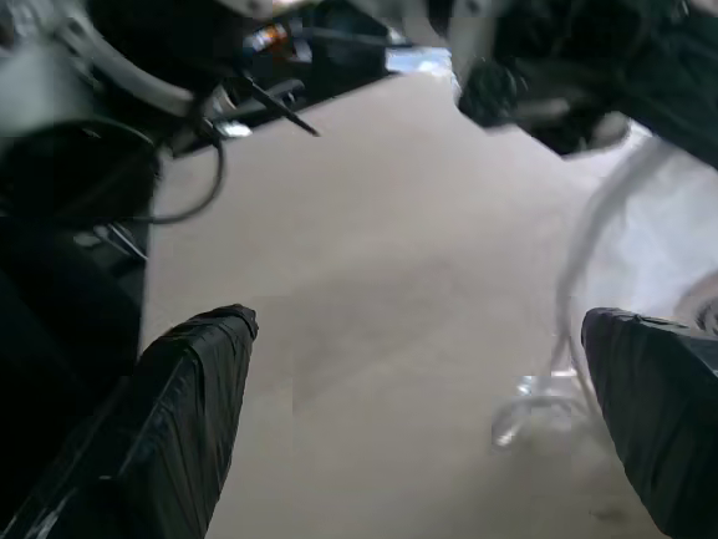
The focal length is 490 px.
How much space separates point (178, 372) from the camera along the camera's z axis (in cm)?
6.8

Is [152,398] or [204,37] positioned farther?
[204,37]

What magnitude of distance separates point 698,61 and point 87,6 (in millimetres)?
199

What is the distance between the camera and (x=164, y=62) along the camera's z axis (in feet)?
0.631

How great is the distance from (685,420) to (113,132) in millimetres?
209

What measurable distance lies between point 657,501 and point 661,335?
2.5 cm

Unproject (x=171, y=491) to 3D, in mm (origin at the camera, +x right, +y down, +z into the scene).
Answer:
(-24, 28, 61)

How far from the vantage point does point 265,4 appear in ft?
0.613

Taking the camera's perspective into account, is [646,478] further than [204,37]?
No

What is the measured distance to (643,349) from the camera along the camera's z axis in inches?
3.11

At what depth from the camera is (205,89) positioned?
0.204 meters

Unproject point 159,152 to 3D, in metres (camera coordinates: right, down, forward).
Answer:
(-0.085, -0.050, 0.210)

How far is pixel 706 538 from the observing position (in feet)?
0.210

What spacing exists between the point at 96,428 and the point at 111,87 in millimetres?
175

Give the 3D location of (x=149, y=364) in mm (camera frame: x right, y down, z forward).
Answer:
(-31, 14, 73)

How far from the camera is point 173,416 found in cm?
6.3

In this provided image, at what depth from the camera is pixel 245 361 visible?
0.099 m

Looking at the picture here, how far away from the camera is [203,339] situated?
0.254ft

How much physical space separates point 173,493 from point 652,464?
69 mm

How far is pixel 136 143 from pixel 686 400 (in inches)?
8.07
